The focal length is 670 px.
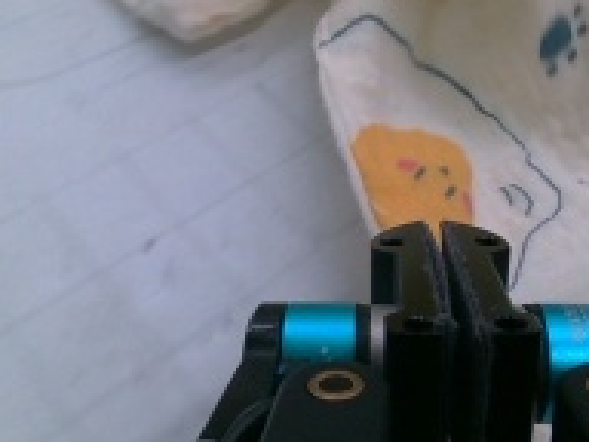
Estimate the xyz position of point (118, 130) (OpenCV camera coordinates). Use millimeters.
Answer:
(-42, -22, 167)

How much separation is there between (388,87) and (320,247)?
0.151ft

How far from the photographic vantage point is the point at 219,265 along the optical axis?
0.14m

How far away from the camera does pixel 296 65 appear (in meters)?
0.18

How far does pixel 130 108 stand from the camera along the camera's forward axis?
0.17 meters

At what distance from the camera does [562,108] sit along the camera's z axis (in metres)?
0.17

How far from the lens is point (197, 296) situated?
14.1cm

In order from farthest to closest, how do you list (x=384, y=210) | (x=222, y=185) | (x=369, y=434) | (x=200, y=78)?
(x=200, y=78) → (x=222, y=185) → (x=384, y=210) → (x=369, y=434)

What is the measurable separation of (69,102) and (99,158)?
0.02 meters

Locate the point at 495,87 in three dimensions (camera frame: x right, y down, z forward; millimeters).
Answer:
(52, -34, 167)

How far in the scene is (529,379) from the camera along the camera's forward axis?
74mm

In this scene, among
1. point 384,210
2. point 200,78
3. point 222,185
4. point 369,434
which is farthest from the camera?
point 200,78

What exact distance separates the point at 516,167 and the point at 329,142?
1.84 inches

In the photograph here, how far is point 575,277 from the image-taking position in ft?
0.45

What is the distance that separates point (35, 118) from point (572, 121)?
13.3cm

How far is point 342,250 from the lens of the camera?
0.14 meters

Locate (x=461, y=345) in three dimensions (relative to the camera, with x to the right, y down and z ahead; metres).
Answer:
(0.022, 0.016, 0.083)

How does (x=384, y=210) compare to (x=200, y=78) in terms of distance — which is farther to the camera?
(x=200, y=78)

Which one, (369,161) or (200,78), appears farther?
(200,78)

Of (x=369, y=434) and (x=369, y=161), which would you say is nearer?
(x=369, y=434)

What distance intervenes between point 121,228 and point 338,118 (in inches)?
2.11

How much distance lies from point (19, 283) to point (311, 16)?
4.22 inches

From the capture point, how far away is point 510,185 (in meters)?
0.16
